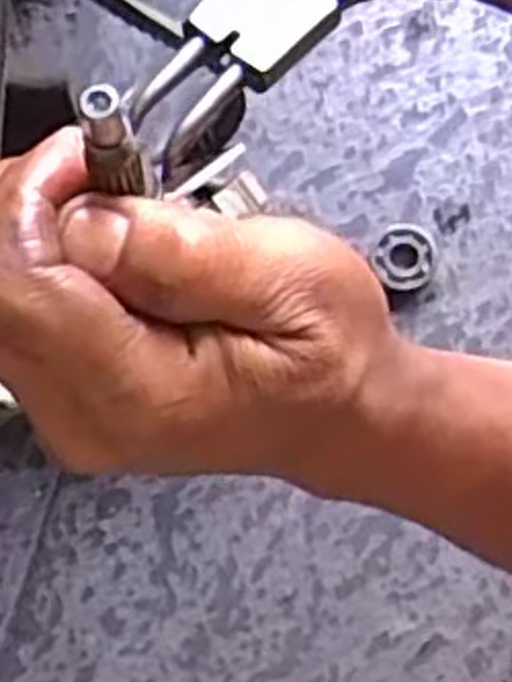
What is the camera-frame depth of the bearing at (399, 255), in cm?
69.1
